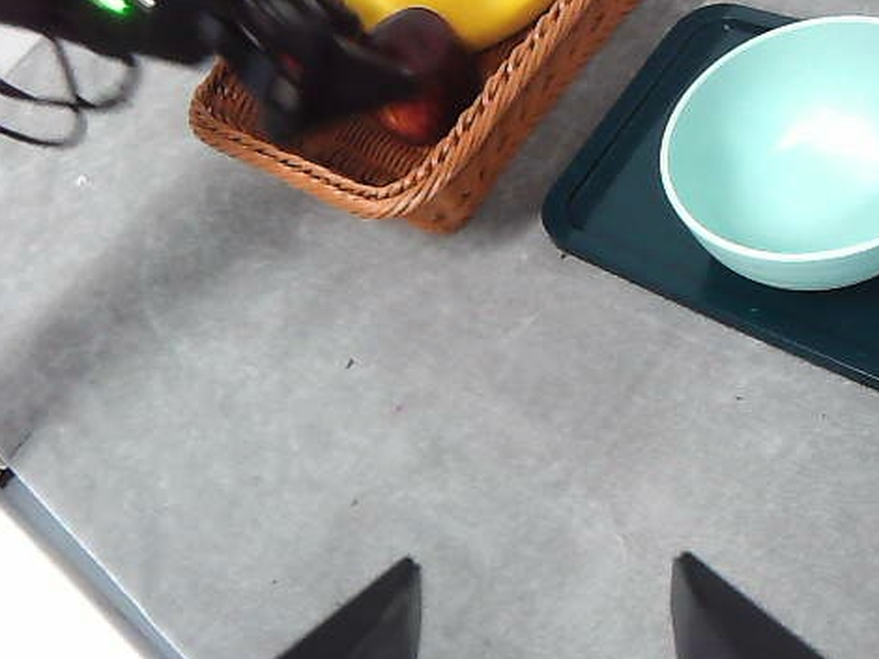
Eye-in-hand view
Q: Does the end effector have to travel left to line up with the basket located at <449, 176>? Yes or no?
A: yes
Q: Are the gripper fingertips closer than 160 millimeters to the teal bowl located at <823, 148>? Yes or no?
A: no
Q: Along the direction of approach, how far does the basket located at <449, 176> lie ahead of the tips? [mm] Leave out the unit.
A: 290
